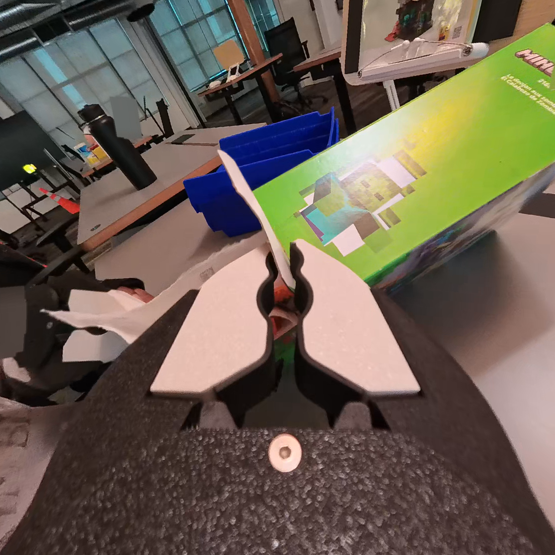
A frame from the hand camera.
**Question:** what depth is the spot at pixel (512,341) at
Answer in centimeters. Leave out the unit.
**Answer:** 24.6

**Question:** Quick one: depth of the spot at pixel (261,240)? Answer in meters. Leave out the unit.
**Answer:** 0.186

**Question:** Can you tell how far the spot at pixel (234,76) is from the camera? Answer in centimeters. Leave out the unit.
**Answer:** 303.2

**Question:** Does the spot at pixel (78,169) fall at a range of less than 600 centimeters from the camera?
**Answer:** Yes

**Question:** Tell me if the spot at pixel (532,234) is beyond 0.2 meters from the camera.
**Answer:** Yes

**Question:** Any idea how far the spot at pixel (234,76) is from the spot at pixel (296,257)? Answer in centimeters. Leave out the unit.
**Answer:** 376.5

